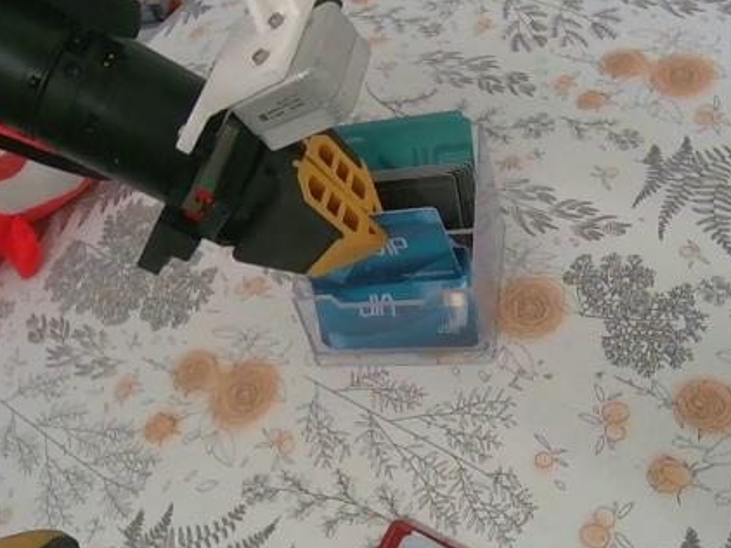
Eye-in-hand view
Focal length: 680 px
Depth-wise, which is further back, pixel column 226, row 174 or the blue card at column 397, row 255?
the blue card at column 397, row 255
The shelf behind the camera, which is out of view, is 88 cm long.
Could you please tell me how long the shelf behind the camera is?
The shelf behind the camera is 88 cm long.
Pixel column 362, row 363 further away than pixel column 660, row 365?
yes
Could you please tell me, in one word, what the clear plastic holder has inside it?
Cards
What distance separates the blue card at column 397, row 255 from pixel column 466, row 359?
approximately 0.071 m
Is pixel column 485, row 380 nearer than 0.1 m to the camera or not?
no
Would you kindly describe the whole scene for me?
A dark robotic gripper with yellow ribbed parts reaches in from the upper left towards a clear plastic holder filled with blue, black and green cards. The holder rests on a white surface printed with orange flowers and grey leafy sprigs. Parts of some red items show at the left and bottom edges.
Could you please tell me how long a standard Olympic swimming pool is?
A standard Olympic swimming pool is 50 metres long.
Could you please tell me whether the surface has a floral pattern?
Yes, it does.
